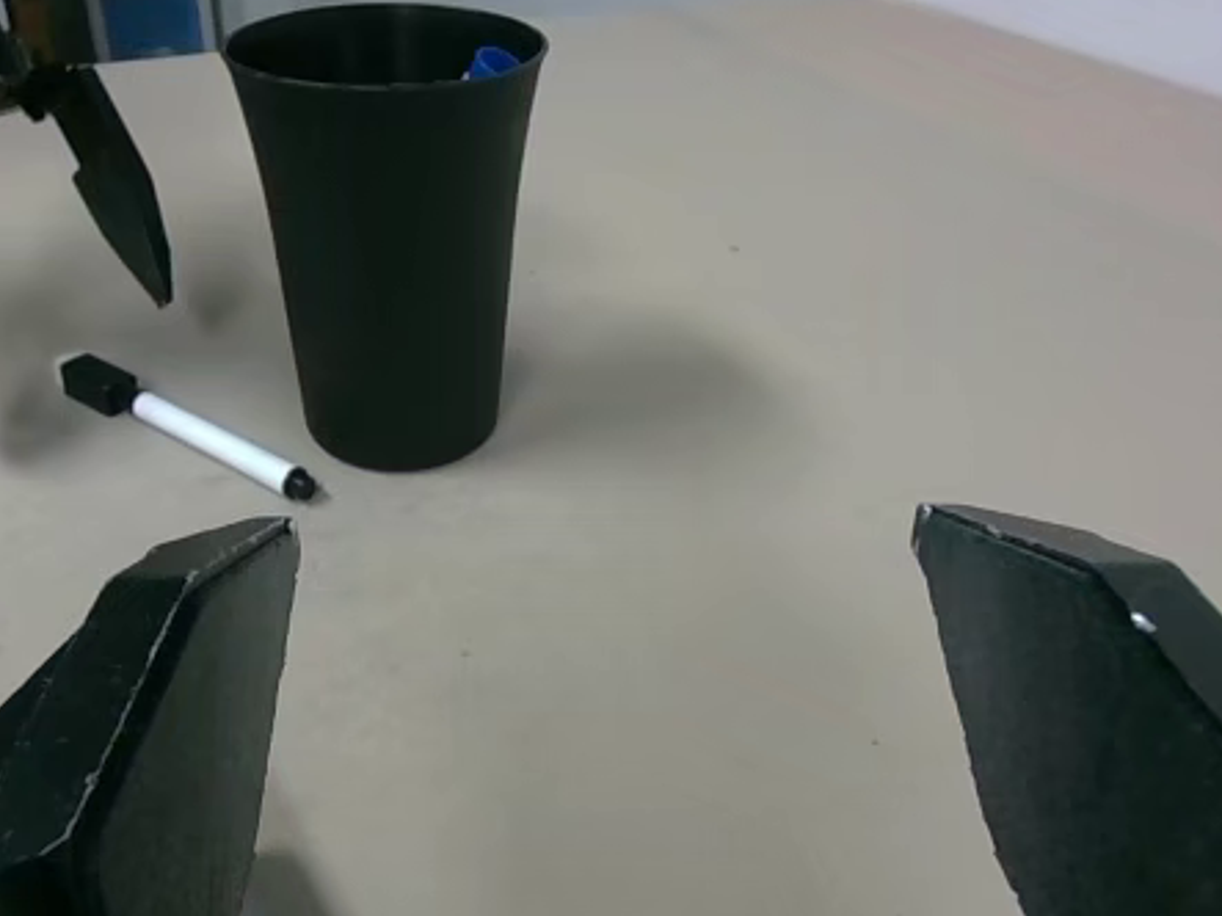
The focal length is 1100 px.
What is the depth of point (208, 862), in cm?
7.6
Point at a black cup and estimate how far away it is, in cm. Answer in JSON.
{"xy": [351, 208], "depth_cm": 24.6}
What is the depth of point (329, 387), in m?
0.283
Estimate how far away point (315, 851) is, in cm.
19.7
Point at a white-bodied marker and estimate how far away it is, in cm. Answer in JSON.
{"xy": [95, 382], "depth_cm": 31.3}
